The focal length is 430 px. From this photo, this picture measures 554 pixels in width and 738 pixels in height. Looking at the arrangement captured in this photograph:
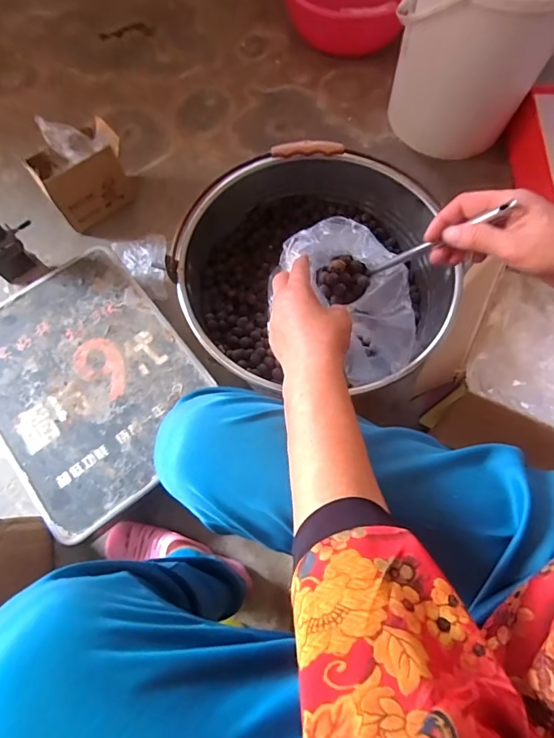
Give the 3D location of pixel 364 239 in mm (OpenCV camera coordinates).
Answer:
(94, -140, 462)

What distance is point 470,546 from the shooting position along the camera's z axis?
301 mm

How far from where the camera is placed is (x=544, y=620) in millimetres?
242

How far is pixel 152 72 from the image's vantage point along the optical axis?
102.2cm

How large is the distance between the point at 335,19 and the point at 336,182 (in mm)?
621

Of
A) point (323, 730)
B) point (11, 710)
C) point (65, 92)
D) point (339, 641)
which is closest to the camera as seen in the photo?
point (323, 730)

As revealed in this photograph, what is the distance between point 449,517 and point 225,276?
1.344 feet

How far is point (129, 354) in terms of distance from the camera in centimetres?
68.9

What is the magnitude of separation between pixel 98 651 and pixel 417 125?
3.303ft

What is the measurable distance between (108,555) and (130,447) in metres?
0.183

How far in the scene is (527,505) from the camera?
310 mm

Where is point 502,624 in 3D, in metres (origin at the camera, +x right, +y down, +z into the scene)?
(0.142, 0.161, 0.270)

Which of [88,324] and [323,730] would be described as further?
[88,324]

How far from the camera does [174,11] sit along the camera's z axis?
109.6cm

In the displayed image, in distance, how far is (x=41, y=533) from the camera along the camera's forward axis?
62.5 cm

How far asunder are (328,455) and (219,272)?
0.376 metres

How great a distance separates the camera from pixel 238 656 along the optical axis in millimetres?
297

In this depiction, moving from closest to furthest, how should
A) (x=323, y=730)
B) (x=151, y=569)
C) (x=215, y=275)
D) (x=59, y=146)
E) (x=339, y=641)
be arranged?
1. (x=323, y=730)
2. (x=339, y=641)
3. (x=151, y=569)
4. (x=215, y=275)
5. (x=59, y=146)

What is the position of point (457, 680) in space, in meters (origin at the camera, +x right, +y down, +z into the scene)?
(0.083, 0.144, 0.198)

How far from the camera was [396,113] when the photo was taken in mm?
899

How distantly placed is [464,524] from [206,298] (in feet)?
1.288

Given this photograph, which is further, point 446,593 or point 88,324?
point 88,324

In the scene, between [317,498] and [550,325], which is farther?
[550,325]
